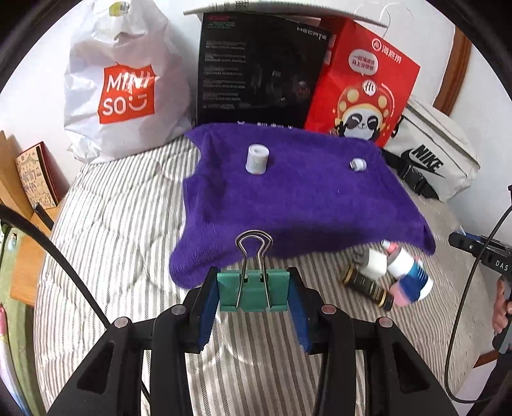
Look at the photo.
The longest measurement of the white cylinder seen at <258, 153> is around 4.3 cm.
Measured across, the white cylinder seen at <258, 153> comes to 2.7 cm.
In the comparison between the red panda bag seen at <367, 80> and the green binder clip seen at <251, 291>, the closer to the camera is the green binder clip.
